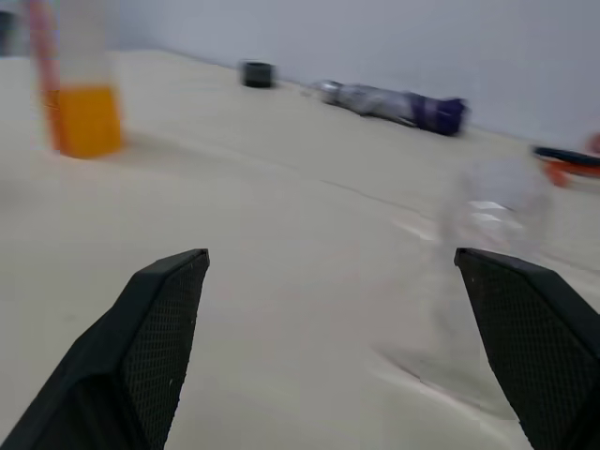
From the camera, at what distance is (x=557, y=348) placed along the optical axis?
64 millimetres

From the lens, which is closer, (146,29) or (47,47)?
(47,47)

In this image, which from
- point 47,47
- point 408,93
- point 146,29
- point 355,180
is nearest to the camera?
point 47,47

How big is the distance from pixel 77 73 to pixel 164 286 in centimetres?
32.4

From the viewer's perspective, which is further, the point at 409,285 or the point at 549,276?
the point at 409,285

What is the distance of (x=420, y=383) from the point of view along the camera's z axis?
0.17 metres

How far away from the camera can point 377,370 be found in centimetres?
17.7

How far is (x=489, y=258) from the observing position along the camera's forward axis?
90 millimetres

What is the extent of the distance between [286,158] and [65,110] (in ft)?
0.69

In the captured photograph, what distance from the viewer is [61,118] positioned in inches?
12.64

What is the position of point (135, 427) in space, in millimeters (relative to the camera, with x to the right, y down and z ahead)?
(-26, 34, 61)

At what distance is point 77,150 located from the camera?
339mm

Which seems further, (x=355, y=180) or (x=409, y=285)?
(x=355, y=180)

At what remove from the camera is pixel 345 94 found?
23.85 inches

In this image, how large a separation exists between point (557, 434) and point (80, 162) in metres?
0.38

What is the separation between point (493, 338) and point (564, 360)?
23mm

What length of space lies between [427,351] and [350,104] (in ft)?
1.60

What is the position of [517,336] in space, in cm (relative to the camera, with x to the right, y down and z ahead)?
(4.6, 2.3, 7.6)

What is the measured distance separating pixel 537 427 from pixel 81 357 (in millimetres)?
82

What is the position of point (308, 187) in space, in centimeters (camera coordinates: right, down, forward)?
(1.3, -3.4, 34.8)

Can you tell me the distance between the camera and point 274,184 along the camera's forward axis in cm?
34.3

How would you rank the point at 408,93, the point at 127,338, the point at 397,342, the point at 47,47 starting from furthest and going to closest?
the point at 408,93
the point at 47,47
the point at 397,342
the point at 127,338

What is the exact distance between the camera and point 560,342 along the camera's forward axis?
6.4 cm
